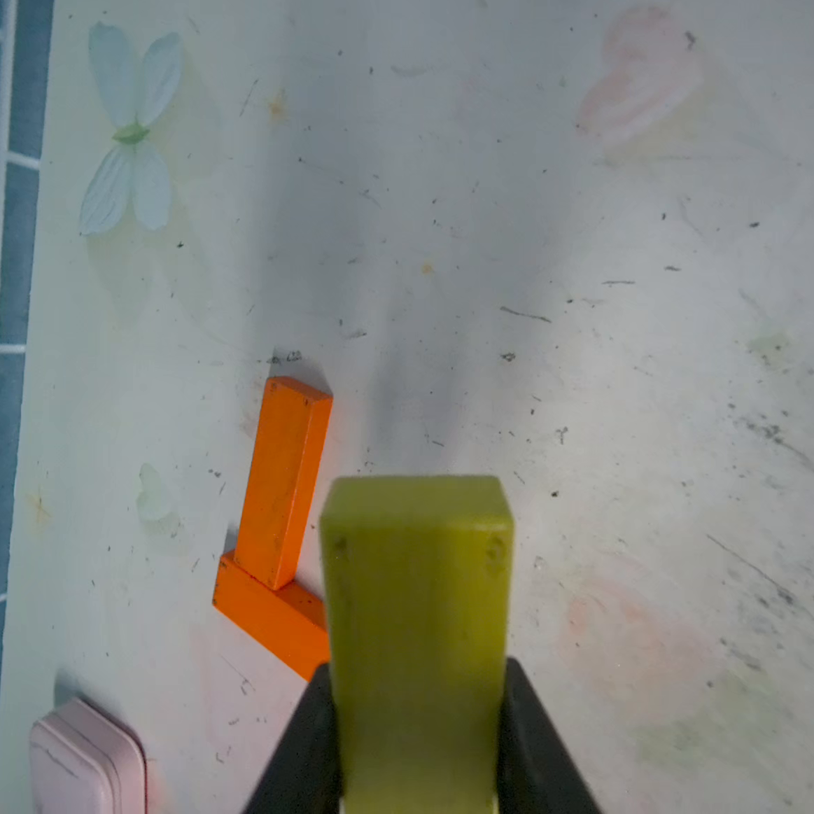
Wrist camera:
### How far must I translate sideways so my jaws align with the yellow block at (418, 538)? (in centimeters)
Right by 0.1 cm.

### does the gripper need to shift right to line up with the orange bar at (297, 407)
No.

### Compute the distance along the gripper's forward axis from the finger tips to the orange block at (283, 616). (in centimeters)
9.6 cm.

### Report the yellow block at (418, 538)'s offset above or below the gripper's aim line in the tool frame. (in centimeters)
Up by 4.1 cm.

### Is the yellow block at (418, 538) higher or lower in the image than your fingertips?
Higher.

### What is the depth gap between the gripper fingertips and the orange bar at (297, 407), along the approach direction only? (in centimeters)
12.2 cm.

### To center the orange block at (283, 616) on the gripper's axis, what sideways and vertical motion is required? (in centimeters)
Left by 6.0 cm; down by 9.4 cm.

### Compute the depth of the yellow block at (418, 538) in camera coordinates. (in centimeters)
7.0 cm.

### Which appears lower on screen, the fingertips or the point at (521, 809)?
The point at (521, 809).

